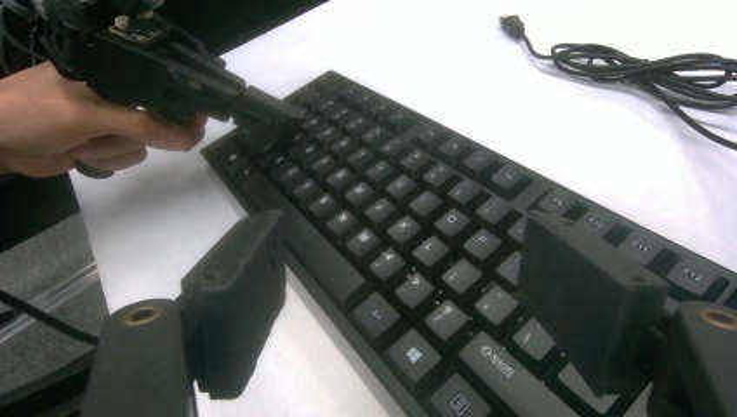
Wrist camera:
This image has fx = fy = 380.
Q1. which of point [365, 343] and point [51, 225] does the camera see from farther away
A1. Point [51, 225], I'd say.

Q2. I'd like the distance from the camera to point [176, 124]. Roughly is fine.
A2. About 231 millimetres.

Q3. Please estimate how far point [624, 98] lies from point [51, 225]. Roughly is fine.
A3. Just about 1568 millimetres.

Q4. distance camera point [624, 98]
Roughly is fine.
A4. Approximately 252 millimetres.

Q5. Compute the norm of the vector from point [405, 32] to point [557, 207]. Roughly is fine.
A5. Estimated: 282 millimetres.

